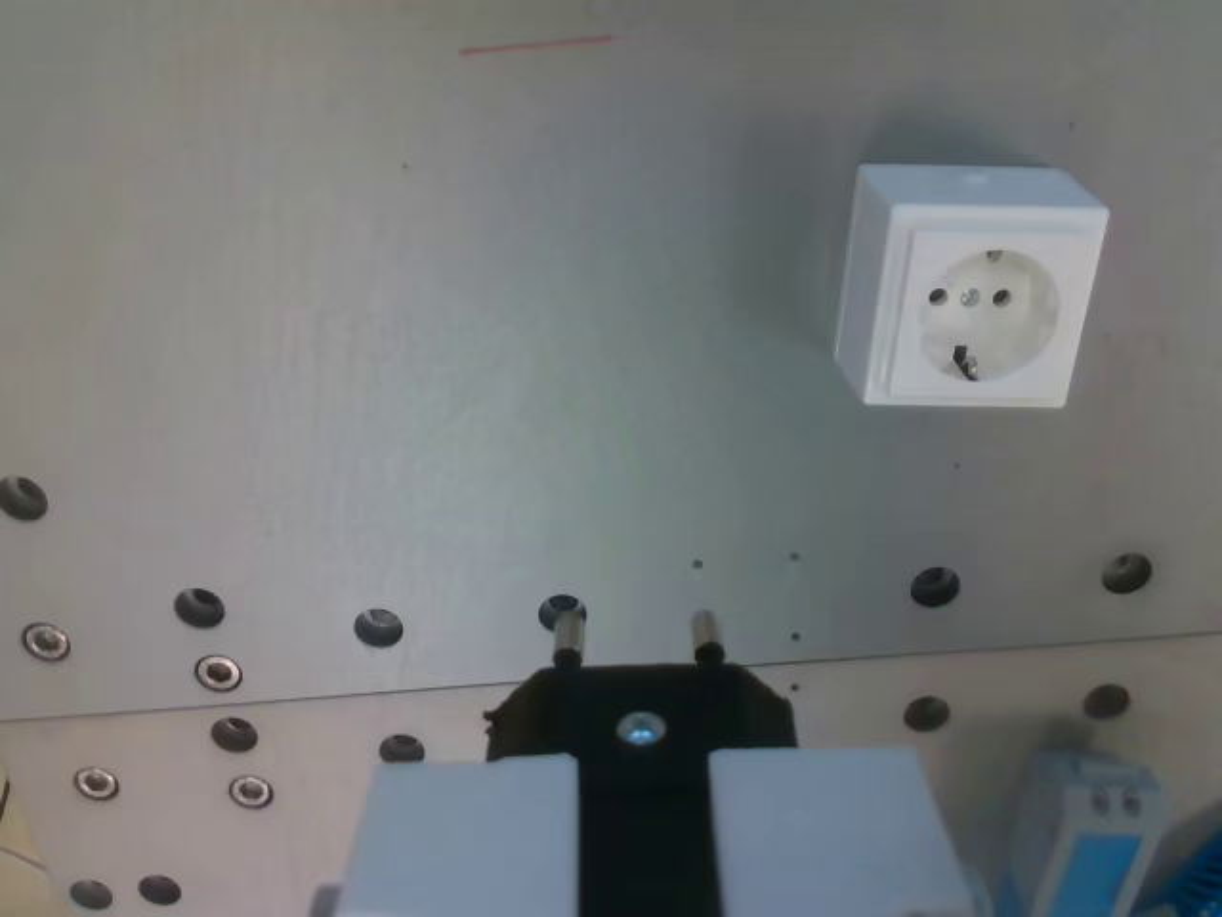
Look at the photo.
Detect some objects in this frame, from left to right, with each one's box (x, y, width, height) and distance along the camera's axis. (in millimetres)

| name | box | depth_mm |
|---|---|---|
| metal screw | [23, 623, 48, 40] | 444 |
| metal screw | [74, 766, 46, 34] | 477 |
| metal screw | [195, 655, 47, 37] | 452 |
| metal screw | [229, 776, 44, 32] | 481 |
| white power socket | [834, 166, 275, 241] | 346 |

